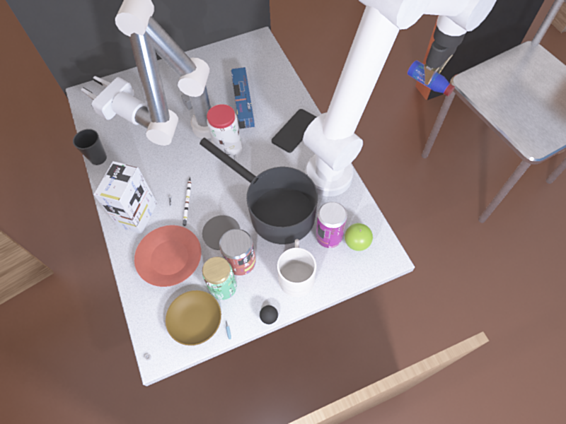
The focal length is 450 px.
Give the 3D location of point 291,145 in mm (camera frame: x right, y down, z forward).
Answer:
(22, -183, 1250)

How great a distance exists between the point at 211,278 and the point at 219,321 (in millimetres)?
114

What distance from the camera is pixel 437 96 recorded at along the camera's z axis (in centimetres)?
221.2

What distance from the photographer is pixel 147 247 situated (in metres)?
1.11

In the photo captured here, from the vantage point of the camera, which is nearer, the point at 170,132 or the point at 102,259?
the point at 170,132

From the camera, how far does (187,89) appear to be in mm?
1116

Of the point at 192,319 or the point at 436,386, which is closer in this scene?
the point at 192,319

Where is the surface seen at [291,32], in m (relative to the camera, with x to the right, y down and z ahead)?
(0.048, -0.978, 2.461)

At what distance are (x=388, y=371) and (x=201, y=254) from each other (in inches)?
35.56

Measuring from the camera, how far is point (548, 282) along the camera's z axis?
1755 mm

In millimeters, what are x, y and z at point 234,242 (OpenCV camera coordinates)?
(-107, 68, 1001)

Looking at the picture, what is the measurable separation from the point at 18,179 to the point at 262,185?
1.45 meters

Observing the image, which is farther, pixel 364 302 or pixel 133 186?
pixel 364 302

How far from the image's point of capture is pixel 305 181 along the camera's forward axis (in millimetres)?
1123

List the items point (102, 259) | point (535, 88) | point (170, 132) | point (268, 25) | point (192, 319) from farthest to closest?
point (102, 259) → point (535, 88) → point (268, 25) → point (170, 132) → point (192, 319)

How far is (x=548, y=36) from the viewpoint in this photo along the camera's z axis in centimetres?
240.1

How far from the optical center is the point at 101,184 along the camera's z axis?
101.7 cm

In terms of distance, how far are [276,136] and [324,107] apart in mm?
1002

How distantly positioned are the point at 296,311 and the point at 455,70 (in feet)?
5.16

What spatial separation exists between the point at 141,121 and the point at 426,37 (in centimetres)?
183.9

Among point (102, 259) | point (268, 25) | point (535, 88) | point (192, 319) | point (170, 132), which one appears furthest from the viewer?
point (102, 259)

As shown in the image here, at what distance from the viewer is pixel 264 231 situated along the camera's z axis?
3.528 feet

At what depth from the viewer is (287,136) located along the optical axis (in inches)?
49.84
